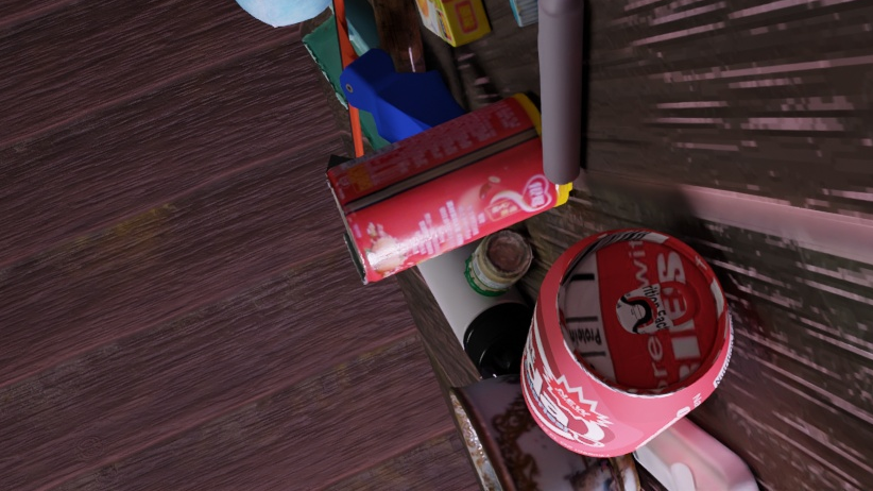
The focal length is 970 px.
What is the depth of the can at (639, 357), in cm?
41.8
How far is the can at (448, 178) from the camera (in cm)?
53.7
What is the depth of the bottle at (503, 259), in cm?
74.0
